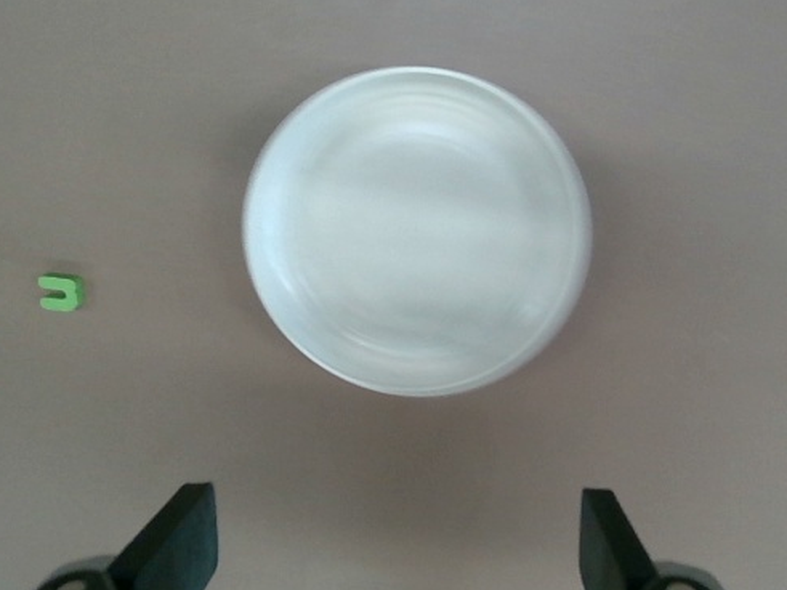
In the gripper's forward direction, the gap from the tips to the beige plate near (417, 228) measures 22.7 centimetres.
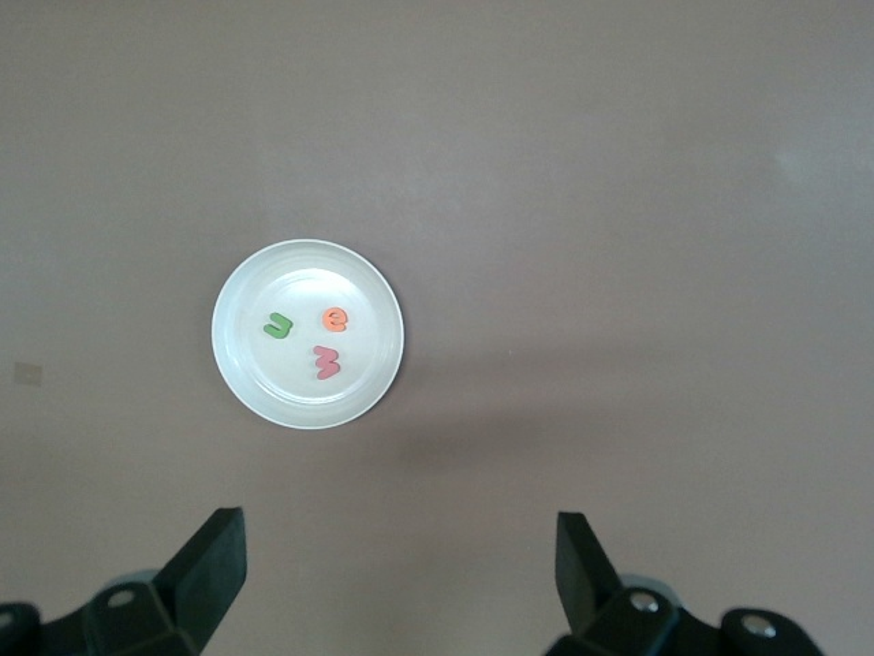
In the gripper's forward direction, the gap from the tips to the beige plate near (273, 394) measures 40.4 centimetres.
